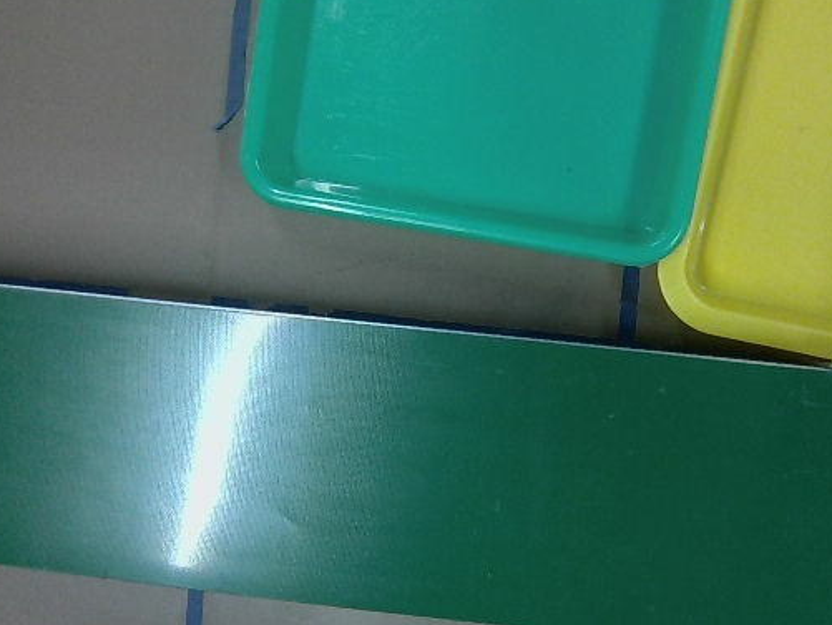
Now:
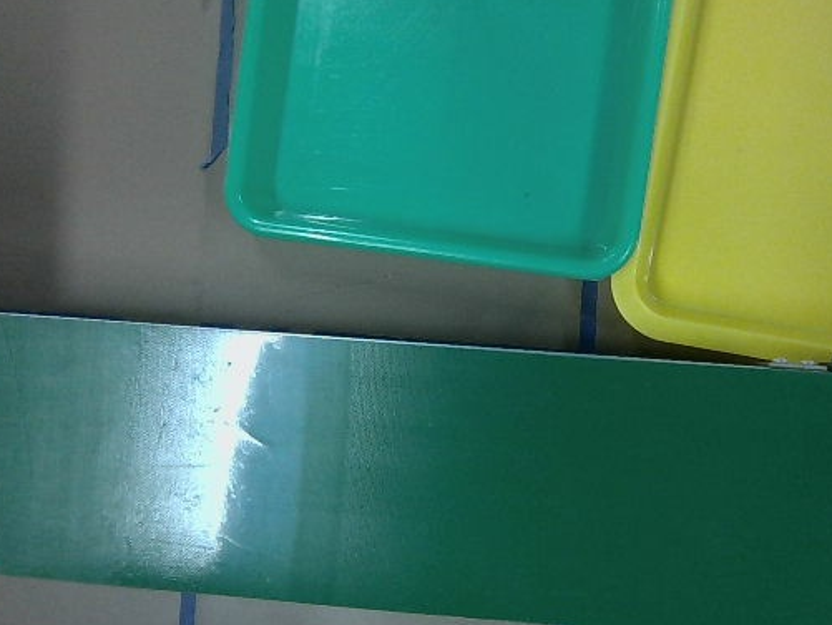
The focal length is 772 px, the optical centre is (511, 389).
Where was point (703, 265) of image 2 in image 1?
[755, 252]
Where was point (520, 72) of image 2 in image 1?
[565, 34]
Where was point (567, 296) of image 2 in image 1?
[607, 282]
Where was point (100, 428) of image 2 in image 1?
[105, 412]
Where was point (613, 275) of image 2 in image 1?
[660, 261]
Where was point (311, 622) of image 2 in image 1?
[325, 616]
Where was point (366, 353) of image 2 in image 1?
[393, 340]
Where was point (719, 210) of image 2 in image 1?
[776, 193]
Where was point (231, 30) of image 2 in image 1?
out of view
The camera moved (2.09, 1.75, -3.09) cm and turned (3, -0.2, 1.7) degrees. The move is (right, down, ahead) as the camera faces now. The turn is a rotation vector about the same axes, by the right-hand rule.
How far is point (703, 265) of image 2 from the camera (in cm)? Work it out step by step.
Match in image 1: (755, 252)
Lens distortion: small
With the camera's turn undone = (755, 252) rotated by (-3, 0.2, -1.7) degrees = (752, 286)
Parallax in x = 752 - 703 = 49 px
Pixels from centre = 752 - 511 = 241 px
Depth = (focal length · move right - pixels from centre · move ahead) / parallax = (772 · 2.09 - 241 · (-3.09)) / 49 = (1613.48 - (-744.69)) / 49 = 2358.17 / 49 = 48.1 cm
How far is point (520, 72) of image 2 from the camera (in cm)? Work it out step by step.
Match in image 1: (565, 34)
Lens distortion: small
With the camera's turn undone = (565, 34) rotated by (-3, 0.2, -1.7) degrees = (557, 80)
Parallax in x = 557 - 520 = 37 px
Pixels from centre = 557 - 511 = 46 px
Depth = (focal length · move right - pixels from centre · move ahead) / parallax = (772 · 2.09 - 46 · (-3.09)) / 37 = (1613.48 - (-142.14)) / 37 = 1755.62 / 37 = 47.4 cm
